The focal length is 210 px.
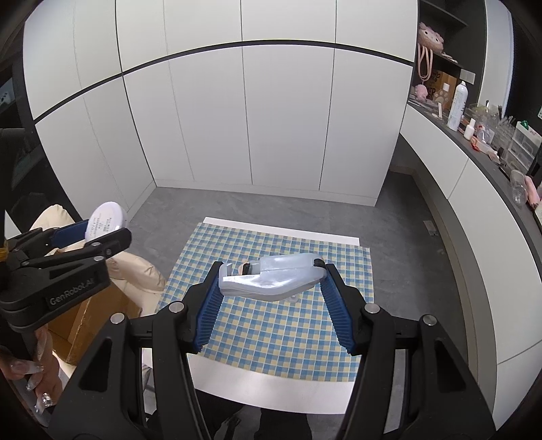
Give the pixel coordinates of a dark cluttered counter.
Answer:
(480,149)

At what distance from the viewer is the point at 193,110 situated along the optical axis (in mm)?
1125

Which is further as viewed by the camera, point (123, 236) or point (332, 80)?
point (332, 80)

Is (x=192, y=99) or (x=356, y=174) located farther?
(x=356, y=174)

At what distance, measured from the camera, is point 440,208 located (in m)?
1.253

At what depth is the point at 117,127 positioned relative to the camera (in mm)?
1065

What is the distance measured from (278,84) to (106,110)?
1121 millimetres

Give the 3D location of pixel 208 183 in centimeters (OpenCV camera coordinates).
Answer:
(-47.9, -24.4, 153.6)

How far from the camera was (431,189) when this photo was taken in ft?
4.566

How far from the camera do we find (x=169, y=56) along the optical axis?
86.7 cm

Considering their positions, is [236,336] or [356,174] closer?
[236,336]

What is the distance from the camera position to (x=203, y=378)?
14.49 inches

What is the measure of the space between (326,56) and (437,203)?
4.470 feet

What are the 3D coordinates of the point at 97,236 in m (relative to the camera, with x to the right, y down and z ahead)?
(-0.159, 0.019, 0.143)

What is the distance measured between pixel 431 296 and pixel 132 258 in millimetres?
1446

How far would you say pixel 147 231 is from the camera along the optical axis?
4.248 ft

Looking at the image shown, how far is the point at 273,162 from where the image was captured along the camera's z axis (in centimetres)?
131.9

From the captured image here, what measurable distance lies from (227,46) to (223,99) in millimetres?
324
